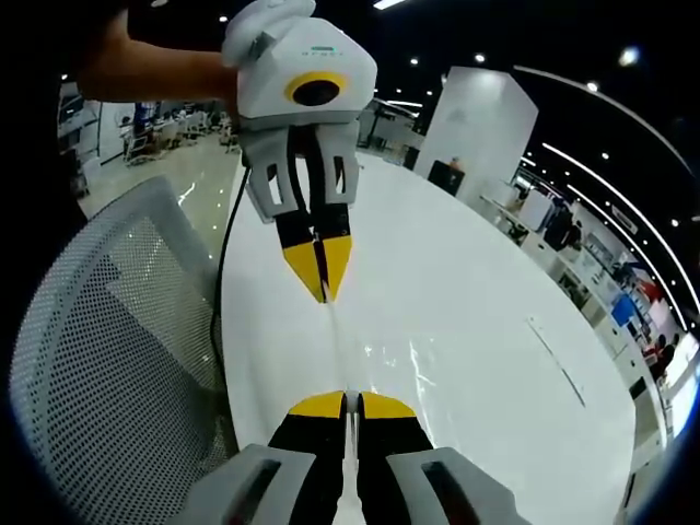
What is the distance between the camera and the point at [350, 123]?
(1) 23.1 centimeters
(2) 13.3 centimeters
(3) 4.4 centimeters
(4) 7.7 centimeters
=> 2
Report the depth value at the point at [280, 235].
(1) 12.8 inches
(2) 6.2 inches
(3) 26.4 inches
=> 2
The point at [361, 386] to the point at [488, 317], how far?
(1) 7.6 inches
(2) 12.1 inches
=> 2
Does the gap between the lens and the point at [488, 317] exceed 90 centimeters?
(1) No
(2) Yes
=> 1
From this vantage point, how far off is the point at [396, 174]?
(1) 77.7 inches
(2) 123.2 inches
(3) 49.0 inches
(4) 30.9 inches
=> 3
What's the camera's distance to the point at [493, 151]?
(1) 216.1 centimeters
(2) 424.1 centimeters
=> 1
